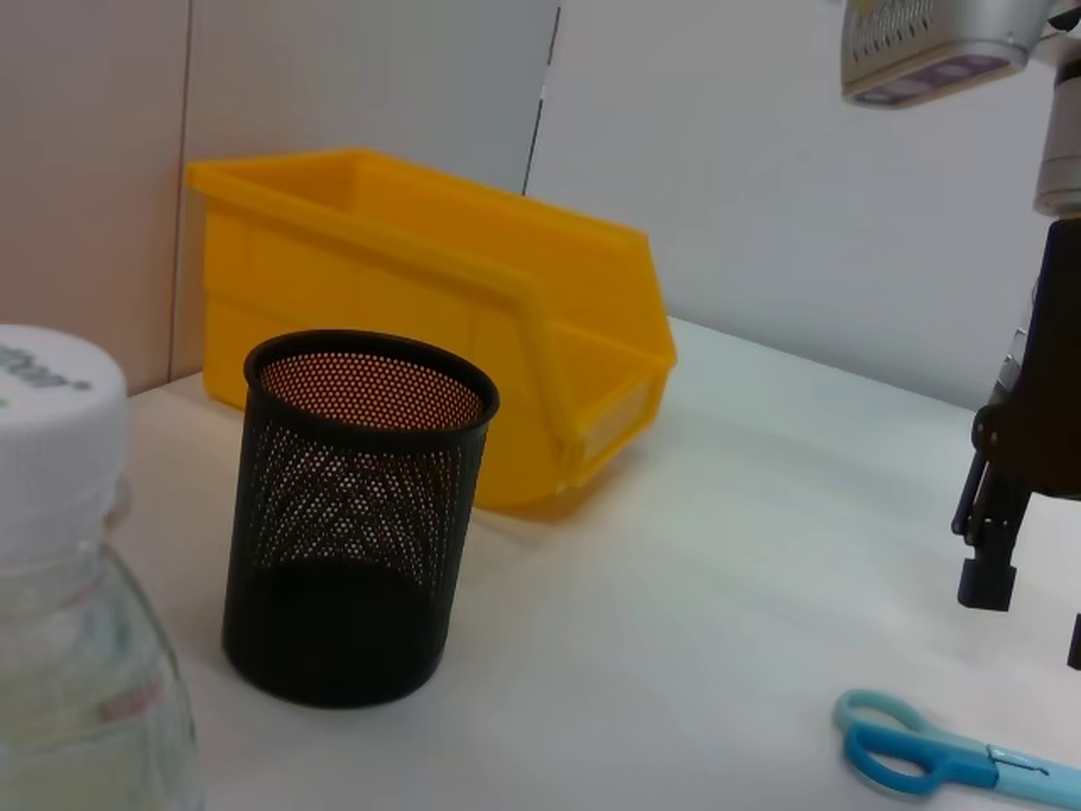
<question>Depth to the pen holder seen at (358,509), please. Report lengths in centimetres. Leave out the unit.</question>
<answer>31.4</answer>
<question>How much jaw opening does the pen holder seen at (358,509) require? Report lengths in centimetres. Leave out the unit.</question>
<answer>7.4</answer>
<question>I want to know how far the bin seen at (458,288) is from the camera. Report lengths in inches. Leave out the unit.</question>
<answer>17.0</answer>
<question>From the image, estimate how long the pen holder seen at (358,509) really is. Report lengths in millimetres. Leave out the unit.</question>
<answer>129</answer>
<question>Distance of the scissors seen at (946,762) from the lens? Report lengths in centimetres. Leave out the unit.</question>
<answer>36.4</answer>
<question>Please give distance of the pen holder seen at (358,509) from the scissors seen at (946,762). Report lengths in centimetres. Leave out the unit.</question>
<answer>22.5</answer>
